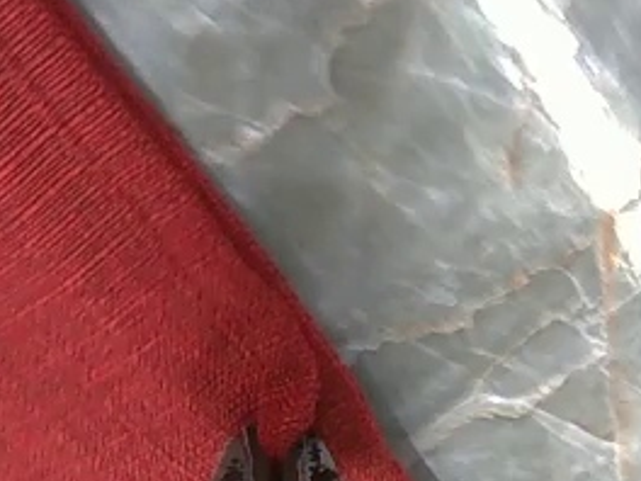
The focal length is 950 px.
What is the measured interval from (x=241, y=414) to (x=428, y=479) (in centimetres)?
3.4

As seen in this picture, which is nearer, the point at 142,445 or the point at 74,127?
the point at 74,127

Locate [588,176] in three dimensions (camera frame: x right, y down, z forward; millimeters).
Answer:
(37, -9, 133)

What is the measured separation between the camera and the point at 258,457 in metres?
0.133

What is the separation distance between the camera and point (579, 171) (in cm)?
13.2

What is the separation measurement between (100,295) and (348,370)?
1.54 inches

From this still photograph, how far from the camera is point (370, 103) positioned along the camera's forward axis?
0.128 m

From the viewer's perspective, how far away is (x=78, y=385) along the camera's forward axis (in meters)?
0.146

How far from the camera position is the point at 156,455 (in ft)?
0.496

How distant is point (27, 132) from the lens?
0.128 meters

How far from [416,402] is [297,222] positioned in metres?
0.036

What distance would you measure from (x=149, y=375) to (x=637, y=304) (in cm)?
7.4

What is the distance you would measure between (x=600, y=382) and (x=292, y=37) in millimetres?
71

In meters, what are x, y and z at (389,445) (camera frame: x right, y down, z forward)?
(0.011, 0.033, 0.152)

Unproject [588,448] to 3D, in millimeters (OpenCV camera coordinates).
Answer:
(44, 34, 153)

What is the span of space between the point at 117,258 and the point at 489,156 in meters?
0.054

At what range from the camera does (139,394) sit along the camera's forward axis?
0.146 metres

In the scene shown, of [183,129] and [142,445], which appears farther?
[142,445]

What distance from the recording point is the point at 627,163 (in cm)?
13.2

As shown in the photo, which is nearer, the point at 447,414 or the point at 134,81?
the point at 134,81

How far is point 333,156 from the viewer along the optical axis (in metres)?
0.132
